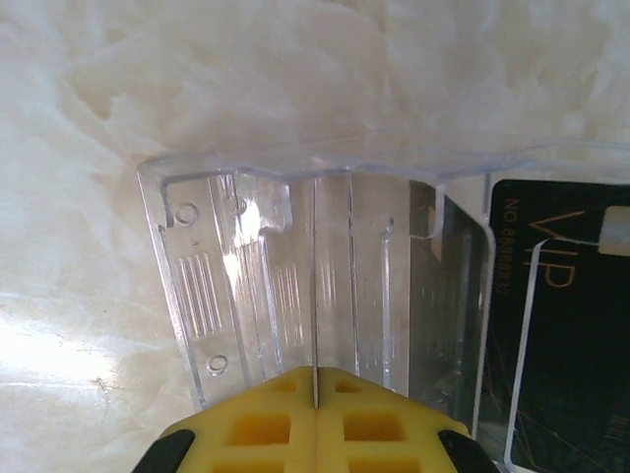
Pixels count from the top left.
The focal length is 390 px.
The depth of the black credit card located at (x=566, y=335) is 3.5 inches.
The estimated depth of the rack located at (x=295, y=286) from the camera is 6.2 inches.
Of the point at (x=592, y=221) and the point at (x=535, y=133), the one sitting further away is the point at (x=535, y=133).
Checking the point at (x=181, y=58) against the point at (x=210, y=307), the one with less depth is the point at (x=181, y=58).
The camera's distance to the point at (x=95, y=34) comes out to 4.2 inches.
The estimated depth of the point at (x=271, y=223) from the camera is 5.7 inches.
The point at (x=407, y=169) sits 6.3 inches from the camera.
